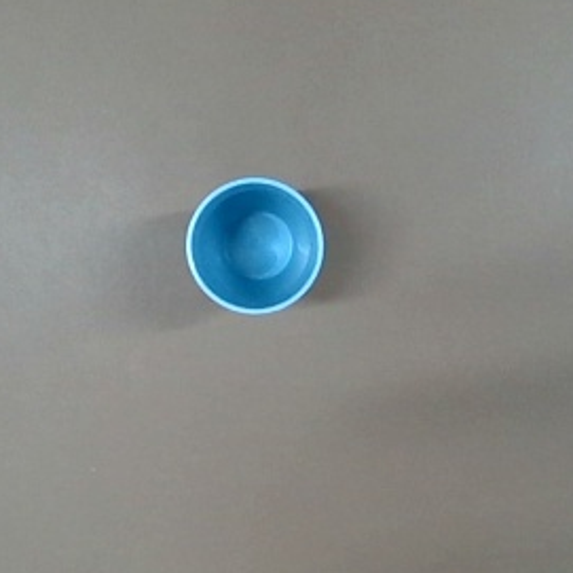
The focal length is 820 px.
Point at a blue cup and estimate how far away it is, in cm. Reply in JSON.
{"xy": [252, 239], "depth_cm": 52.5}
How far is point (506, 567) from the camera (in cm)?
60.4
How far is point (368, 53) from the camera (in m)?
0.552
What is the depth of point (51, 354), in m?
0.576
